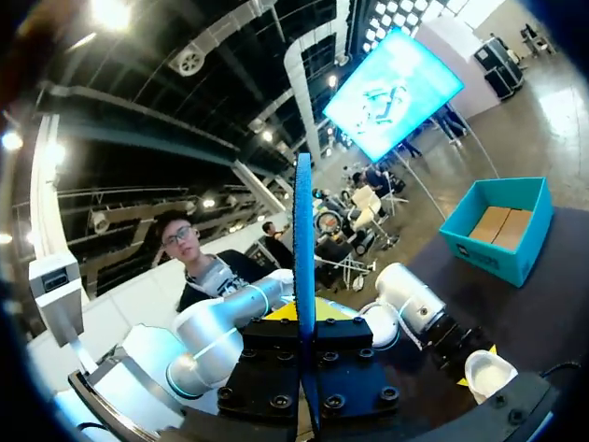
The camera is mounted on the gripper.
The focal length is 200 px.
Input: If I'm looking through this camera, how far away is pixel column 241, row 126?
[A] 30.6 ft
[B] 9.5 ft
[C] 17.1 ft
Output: [C]
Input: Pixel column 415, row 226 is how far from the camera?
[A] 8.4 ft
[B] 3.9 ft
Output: [A]
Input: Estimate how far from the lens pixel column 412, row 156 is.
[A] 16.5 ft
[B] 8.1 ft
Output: [A]
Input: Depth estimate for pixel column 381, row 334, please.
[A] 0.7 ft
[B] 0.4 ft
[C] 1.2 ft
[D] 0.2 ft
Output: [C]
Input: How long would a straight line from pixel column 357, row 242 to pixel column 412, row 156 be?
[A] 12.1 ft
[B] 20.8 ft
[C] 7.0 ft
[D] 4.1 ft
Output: [A]
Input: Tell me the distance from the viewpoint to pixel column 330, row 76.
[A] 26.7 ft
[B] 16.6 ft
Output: [B]
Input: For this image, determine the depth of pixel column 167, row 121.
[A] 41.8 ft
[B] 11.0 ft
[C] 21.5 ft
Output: [B]
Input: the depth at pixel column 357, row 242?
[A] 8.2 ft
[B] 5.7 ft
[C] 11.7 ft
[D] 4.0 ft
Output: [C]
